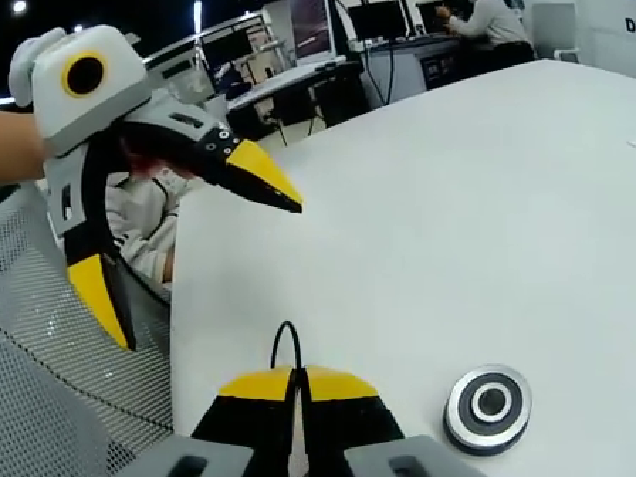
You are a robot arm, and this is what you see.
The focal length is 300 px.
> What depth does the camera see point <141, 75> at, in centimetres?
13.9 centimetres.
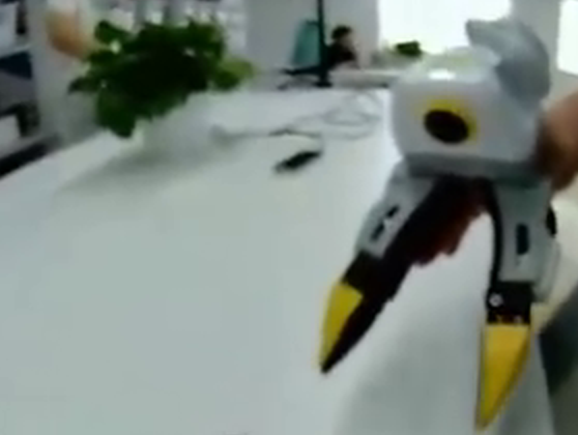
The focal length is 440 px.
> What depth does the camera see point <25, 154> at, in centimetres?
250.9 centimetres.
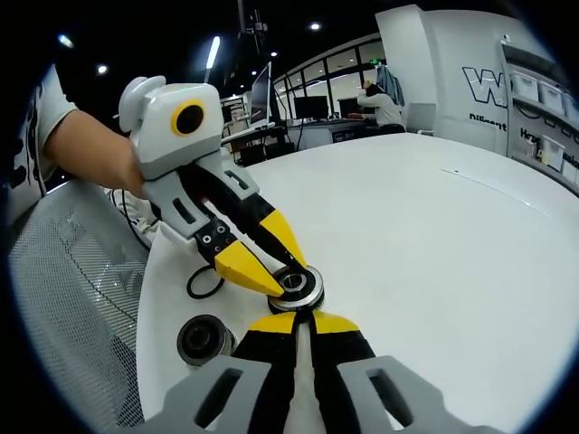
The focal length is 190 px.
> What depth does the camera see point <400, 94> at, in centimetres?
159.6 centimetres.
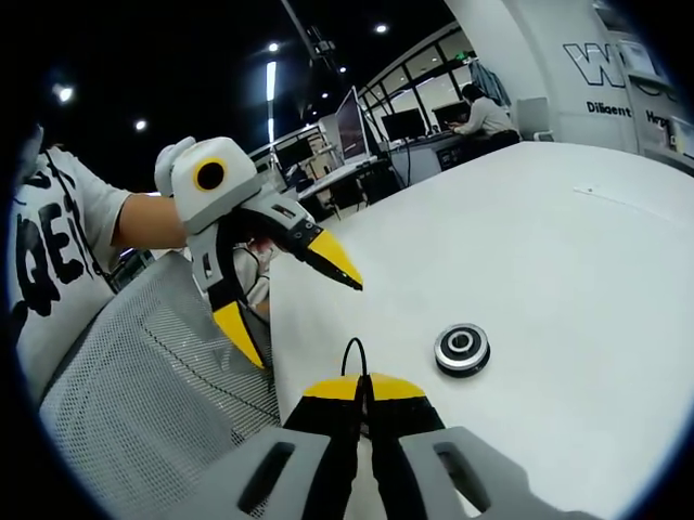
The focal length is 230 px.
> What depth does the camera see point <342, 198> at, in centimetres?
349.1 centimetres.
